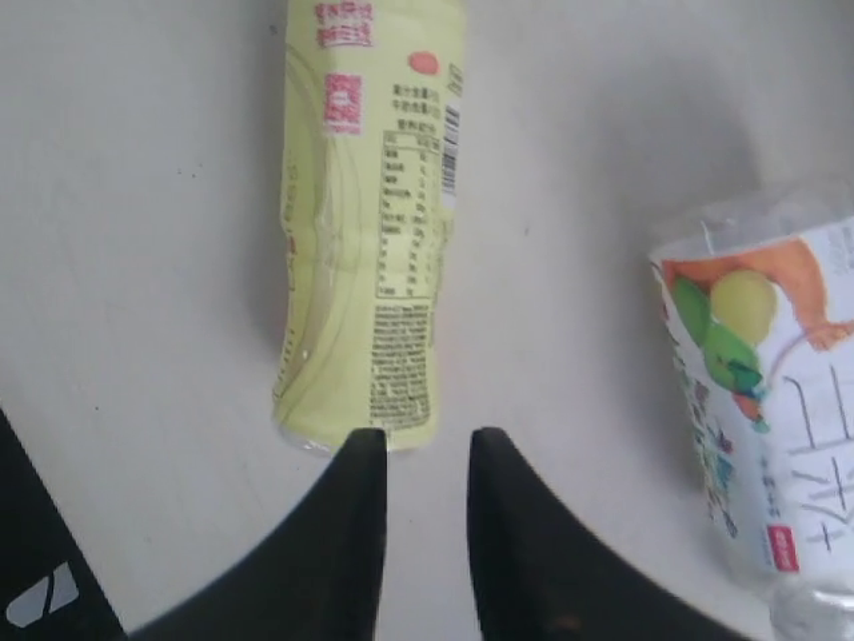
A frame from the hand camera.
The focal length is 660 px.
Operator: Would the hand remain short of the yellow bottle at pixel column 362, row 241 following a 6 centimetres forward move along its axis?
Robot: yes
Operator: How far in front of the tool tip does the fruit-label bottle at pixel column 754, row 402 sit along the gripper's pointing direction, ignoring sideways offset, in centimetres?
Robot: 9.1 centimetres more.
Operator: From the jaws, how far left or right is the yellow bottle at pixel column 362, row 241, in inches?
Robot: From here, 0.7 inches to the left.
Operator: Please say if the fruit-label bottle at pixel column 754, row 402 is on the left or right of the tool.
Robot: From what I can see, right.
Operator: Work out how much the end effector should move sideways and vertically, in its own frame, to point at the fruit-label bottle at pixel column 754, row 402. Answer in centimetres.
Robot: The gripper should go 11.1 centimetres to the right and 3.9 centimetres down.
